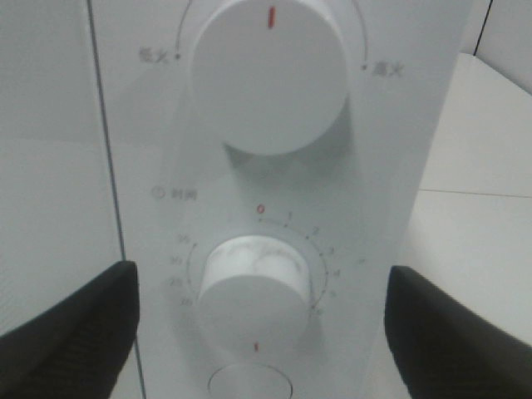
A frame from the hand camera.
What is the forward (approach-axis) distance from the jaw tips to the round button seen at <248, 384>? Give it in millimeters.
32 millimeters from the fingertips.
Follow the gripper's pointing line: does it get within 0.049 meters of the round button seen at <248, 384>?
No
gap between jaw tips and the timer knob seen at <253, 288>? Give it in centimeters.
Around 0.5 centimeters to the timer knob seen at <253, 288>.
